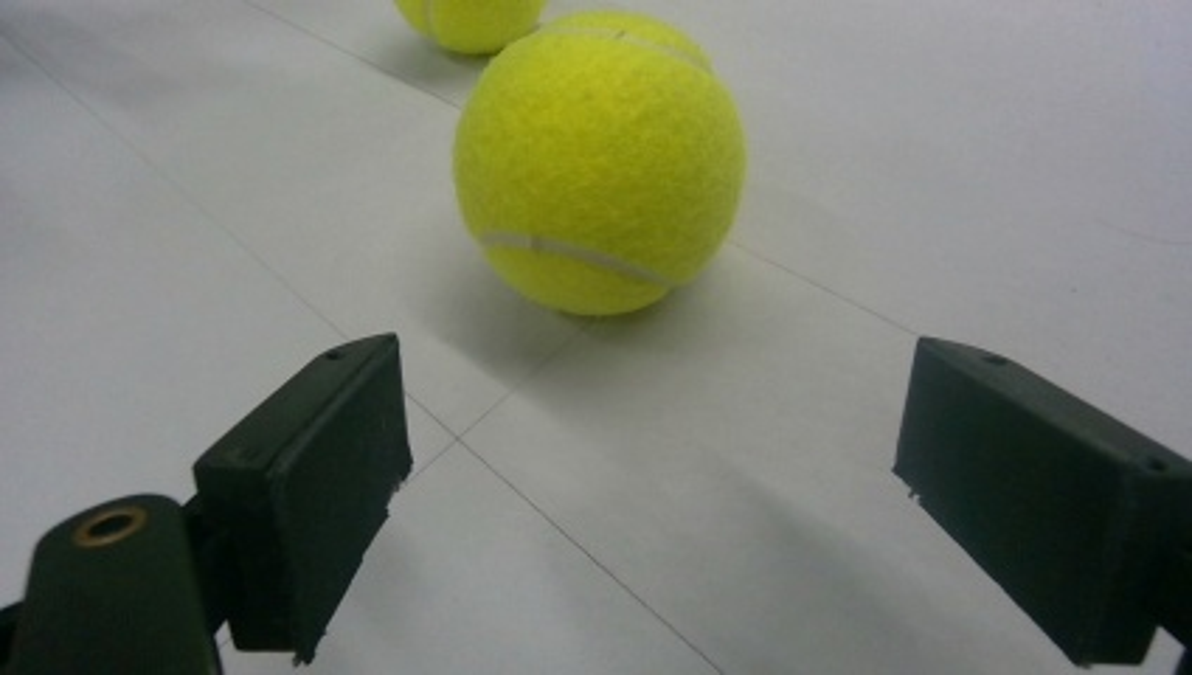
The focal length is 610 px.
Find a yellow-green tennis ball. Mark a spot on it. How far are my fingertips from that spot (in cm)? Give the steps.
Where the fingertips would meet: at (643, 372), depth ≈ 11.2 cm
Yellow-green tennis ball: at (603, 139), depth ≈ 11.1 cm
Ahead = object depth − fingertip depth = 11.1 − 11.2 = -0.1 cm
Right of the fingertips ≈ -0.7 cm
Down from the fingertips ≈ -4.3 cm
Total distance = √(ahead² + right² + down²) = √((-0.1)² + (-0.7)² + (-4.3)²) = 4.4 cm
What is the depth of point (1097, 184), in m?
0.181
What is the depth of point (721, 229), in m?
0.128
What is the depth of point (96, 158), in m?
0.221
